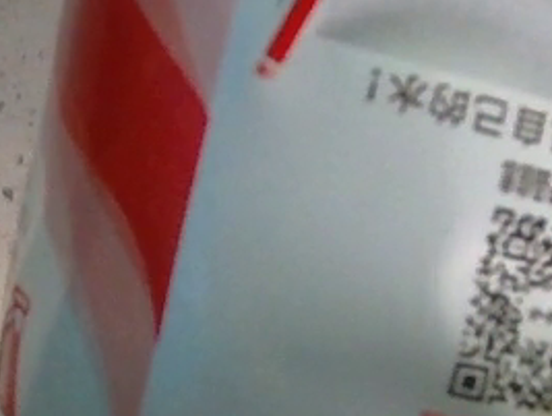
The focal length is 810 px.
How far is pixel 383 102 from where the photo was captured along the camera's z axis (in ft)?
0.162

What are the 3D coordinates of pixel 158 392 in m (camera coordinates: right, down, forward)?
(-0.008, 0.012, 0.052)

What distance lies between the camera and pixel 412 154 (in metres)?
0.049

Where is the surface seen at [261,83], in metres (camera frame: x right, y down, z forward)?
(-0.001, -0.008, 0.050)

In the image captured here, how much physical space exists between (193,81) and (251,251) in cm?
1.1

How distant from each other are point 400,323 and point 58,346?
0.024 metres

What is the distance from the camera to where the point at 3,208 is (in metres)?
0.263

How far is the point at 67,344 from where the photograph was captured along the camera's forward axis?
5.6cm

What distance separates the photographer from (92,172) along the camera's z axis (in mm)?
55

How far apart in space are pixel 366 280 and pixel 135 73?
20 millimetres

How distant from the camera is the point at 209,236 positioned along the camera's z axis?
51 mm

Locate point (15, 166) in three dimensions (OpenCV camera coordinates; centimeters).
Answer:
(-8.5, -1.4, 26.3)

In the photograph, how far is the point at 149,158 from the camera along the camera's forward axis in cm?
5.2

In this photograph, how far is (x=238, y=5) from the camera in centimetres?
4.9

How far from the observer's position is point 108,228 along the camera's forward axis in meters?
0.054

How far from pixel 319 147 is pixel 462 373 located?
1.7 cm
